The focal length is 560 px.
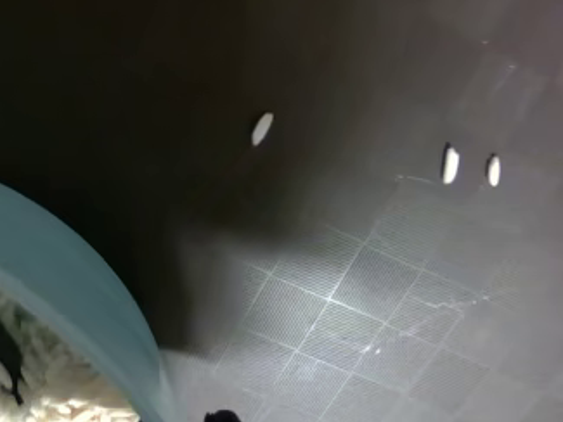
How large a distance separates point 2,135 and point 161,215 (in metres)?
0.03

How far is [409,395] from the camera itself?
117mm

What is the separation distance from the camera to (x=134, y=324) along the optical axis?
0.10 meters

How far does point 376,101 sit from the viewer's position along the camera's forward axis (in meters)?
0.10

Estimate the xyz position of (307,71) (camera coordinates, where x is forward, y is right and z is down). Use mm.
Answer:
(93, 4, -22)

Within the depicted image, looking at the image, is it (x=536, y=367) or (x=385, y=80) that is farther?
(x=536, y=367)

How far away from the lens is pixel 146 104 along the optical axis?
0.09 metres

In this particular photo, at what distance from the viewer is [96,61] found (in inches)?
3.43

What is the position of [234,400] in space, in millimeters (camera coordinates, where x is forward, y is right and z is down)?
(112, -9, 38)

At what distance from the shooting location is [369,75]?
0.09 m

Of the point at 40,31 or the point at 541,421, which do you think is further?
the point at 541,421

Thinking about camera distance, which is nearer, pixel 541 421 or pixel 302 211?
pixel 302 211

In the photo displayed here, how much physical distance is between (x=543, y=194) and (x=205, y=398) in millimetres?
72

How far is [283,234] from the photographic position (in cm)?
10.1

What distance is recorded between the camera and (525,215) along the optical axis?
0.349 ft

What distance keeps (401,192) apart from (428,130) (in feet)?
0.04

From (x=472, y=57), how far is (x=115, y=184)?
61 mm

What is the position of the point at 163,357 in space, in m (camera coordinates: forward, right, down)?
(0.106, -0.023, 0.028)

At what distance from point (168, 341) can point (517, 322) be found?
0.218ft

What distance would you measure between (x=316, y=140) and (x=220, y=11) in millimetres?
26

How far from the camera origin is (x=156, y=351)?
0.10 meters
